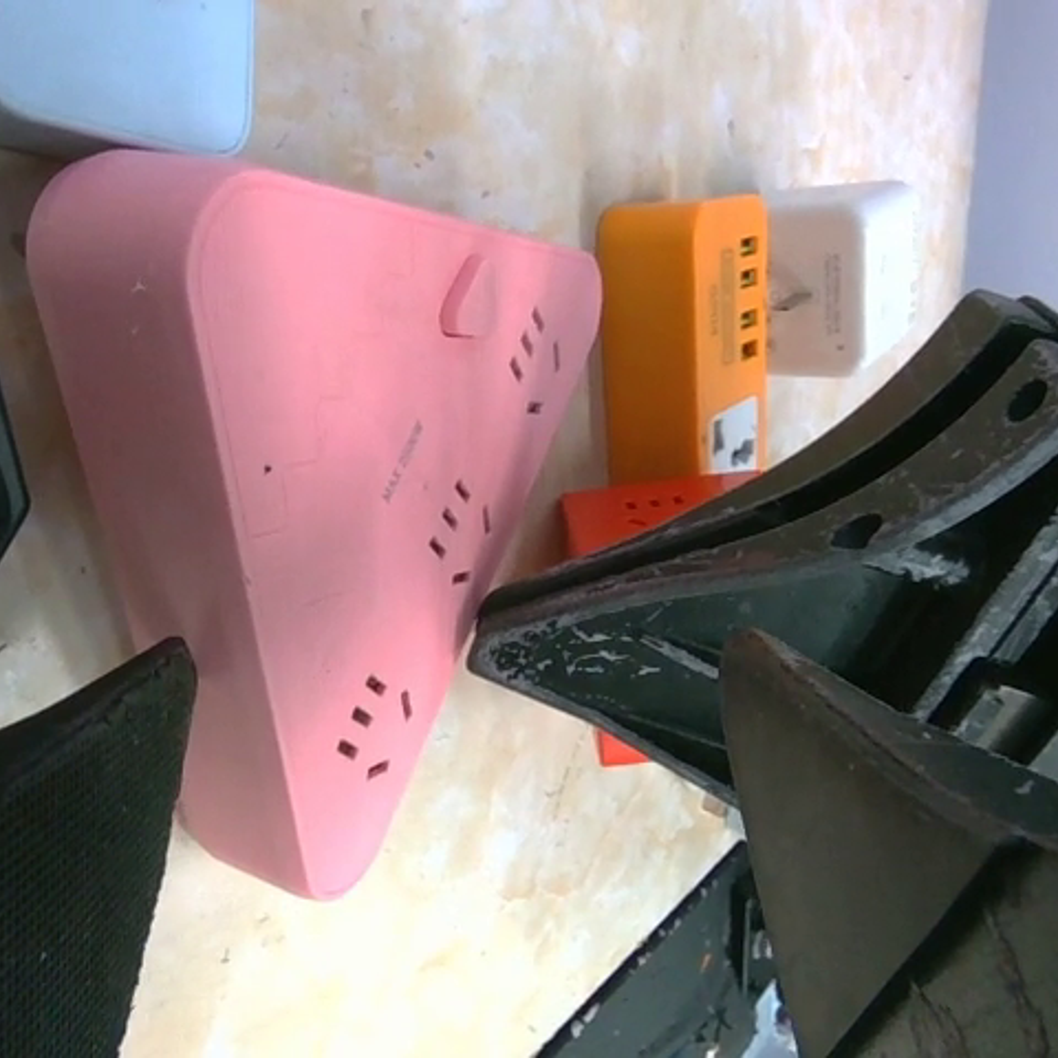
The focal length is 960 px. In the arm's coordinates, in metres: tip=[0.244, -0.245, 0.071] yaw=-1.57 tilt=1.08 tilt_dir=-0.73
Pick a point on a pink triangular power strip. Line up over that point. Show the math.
Pink triangular power strip: at (318, 342)
Spot straight below the gripper: (351, 627)
Offset right in the picture: about -0.014 m
Offset up in the picture: about 0.048 m
Picture right, in the arm's axes = (cos(yaw), sin(yaw)) = (cos(-1.57), sin(-1.57)) = (0.001, -1.000)
Picture up, in the arm's axes = (-sin(yaw), cos(yaw)) = (1.000, 0.001)
Move = offset right * picture right + offset up * picture up = -0.014 * (0.001, -1.000) + 0.048 * (1.000, 0.001) = (0.048, 0.014) m
Target = tip + move = (0.244, -0.245) + (0.048, 0.014) = (0.292, -0.231) m
Length of the move = sqrt(0.048^2 + 0.014^2) = 0.050 m
Lined up before the move (within 0.02 m)? 0.050 >= 0.02, so no
